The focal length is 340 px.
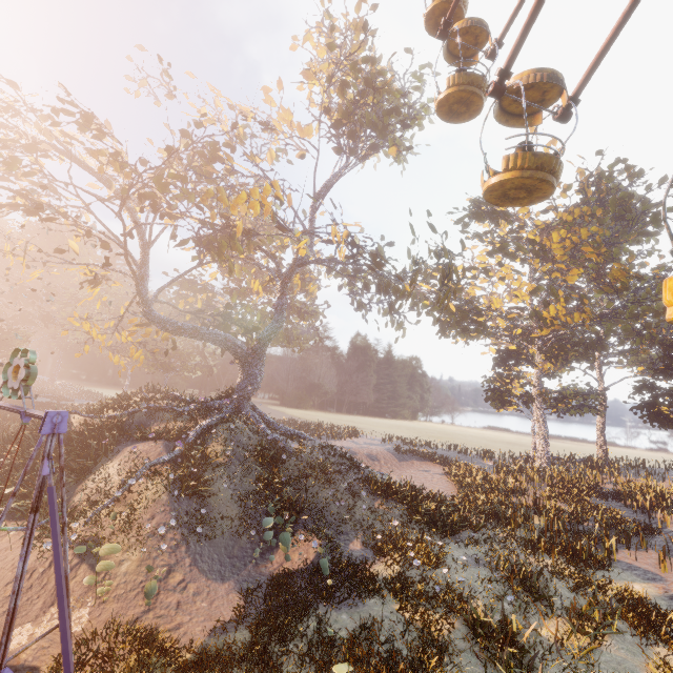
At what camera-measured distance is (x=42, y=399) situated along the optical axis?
48.1 m

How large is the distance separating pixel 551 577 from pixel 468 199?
39453 mm

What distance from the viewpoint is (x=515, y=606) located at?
1153 cm

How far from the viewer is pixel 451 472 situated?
3008 cm

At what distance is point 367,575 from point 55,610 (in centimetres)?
1027

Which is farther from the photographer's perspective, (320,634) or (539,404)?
(539,404)

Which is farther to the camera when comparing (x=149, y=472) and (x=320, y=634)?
(x=149, y=472)

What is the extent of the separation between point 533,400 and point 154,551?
33.3 metres

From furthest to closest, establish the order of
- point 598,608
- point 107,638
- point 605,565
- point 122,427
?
point 122,427, point 605,565, point 598,608, point 107,638

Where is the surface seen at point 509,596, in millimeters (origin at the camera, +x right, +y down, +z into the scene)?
(5948, 8949, 11570)

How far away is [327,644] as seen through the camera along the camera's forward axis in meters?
9.62

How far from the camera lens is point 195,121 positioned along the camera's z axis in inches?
840

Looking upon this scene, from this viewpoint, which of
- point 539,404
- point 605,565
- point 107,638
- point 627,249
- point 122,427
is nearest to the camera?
point 107,638

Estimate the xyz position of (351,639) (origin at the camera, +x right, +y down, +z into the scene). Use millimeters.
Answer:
(448, 8917, 9891)

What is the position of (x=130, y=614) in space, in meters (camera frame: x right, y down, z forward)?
(-6.43, 8.70, 10.53)

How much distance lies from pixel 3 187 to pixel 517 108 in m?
23.0

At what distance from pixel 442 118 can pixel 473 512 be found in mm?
20423

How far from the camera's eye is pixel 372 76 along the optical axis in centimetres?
2192

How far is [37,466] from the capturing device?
16422mm

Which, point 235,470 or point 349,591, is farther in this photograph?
point 235,470

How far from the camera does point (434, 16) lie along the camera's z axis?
13.7 m

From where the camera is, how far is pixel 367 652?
9.19m

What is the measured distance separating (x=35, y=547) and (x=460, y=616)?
15.2 metres
